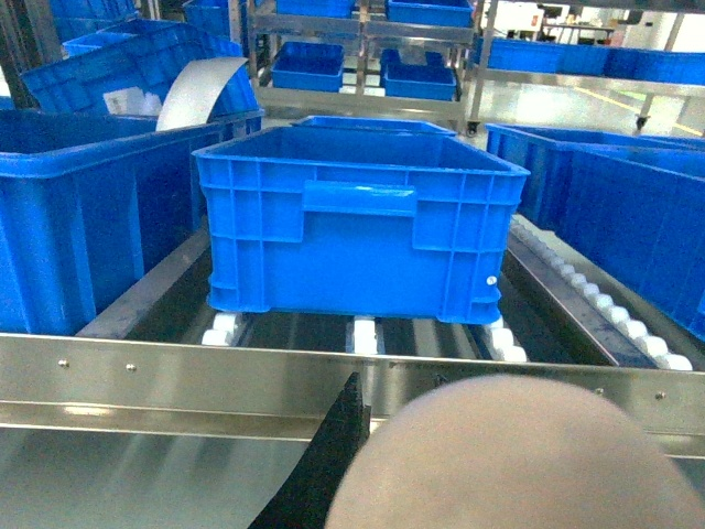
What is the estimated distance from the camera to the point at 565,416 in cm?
7.5

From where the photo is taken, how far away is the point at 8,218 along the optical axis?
1.139ft

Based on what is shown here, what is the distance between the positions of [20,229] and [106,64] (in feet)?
1.859

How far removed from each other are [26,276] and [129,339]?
95mm

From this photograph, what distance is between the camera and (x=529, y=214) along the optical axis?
958 millimetres

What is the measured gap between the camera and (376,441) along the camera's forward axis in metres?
0.078

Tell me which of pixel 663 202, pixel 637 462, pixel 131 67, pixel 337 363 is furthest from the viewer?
pixel 131 67

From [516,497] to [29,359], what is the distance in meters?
0.448

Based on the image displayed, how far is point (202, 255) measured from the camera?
56.5 centimetres

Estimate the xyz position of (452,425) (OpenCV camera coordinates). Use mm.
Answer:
(15, 26, 75)

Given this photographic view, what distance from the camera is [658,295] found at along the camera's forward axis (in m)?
0.579

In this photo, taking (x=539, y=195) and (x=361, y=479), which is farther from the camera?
(x=539, y=195)

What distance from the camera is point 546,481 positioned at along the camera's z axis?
0.214 feet

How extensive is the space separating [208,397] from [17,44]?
1.061 meters

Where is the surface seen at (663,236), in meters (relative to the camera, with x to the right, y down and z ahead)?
(0.385, -0.049, 0.567)

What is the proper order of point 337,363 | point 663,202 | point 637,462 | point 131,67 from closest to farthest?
point 637,462
point 337,363
point 663,202
point 131,67

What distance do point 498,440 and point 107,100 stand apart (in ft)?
3.044

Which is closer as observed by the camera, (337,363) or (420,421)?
(420,421)

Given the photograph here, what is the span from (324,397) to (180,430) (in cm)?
13.0

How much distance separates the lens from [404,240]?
455mm

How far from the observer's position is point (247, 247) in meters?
0.446

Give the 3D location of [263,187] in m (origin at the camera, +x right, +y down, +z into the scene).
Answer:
(-0.094, -0.082, 0.419)
